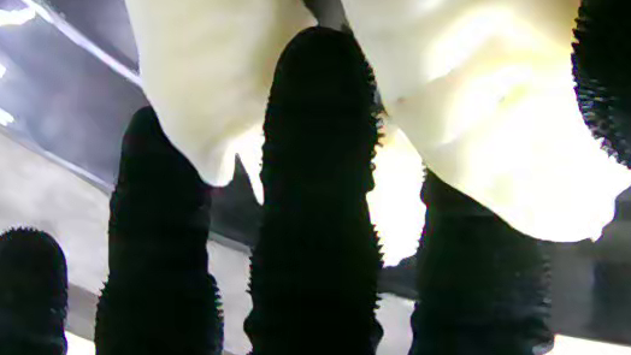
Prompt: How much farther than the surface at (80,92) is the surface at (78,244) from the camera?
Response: The gap is 0.186 metres.

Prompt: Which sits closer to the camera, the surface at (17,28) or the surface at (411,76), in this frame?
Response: The surface at (411,76) is nearer the lens.

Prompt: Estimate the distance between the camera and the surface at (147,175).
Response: Maybe 0.128 metres.

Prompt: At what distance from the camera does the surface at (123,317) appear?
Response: It's about 0.117 metres away.

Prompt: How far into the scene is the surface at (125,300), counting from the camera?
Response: About 0.118 metres from the camera.

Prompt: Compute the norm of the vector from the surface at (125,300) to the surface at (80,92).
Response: roughly 0.091 metres

